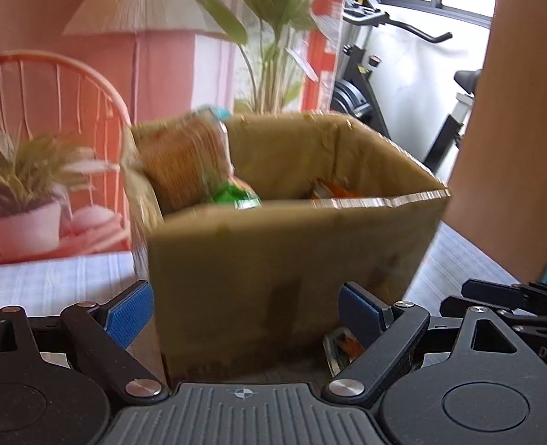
When the spot at pixel [438, 281] and the spot at pixel [99, 310] are compared by camera distance, the farther is the spot at pixel [438, 281].
Straight-line distance, the spot at pixel [377, 185] to the spot at pixel [236, 201]: 184 mm.
Between the spot at pixel [443, 132] and the spot at pixel [377, 185], the one more in the foreground is the spot at pixel [377, 185].
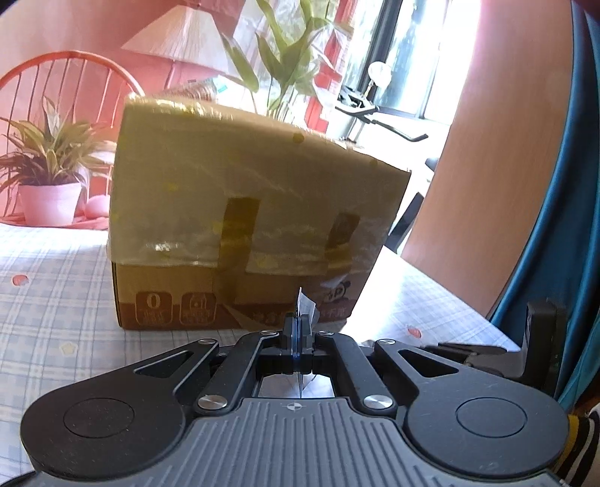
When the spot at pixel [365, 51] and the spot at pixel [325, 215] are compared by camera distance, the farther is the spot at pixel [365, 51].
Straight-line distance, the spot at pixel [278, 404] to the spot at pixel [264, 83]: 680 mm.
Between the spot at pixel [300, 104] and the spot at pixel [278, 404], the one more in the foreground is the spot at pixel [278, 404].
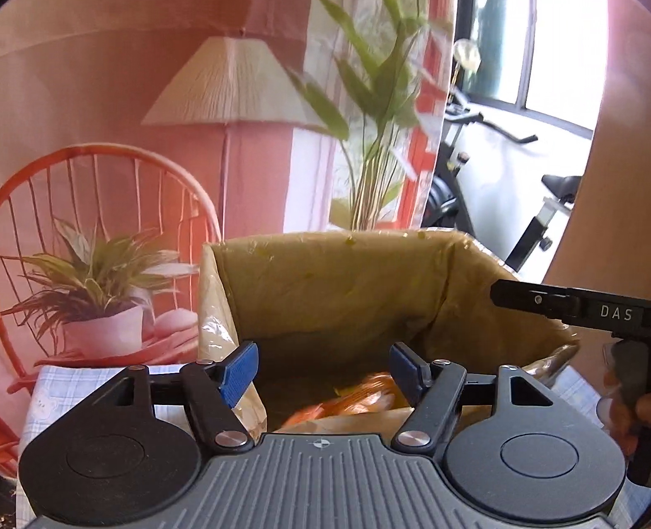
When the spot at pixel [463, 206] and the spot at pixel [390, 274] are compared by camera distance, the farther is the spot at pixel [463, 206].
Straight-line distance, the spot at pixel [463, 206] to the spot at pixel [363, 191]: 843 mm.
Between the spot at pixel [371, 91] and the spot at pixel [466, 231], the one more in the foreground is the spot at pixel [371, 91].
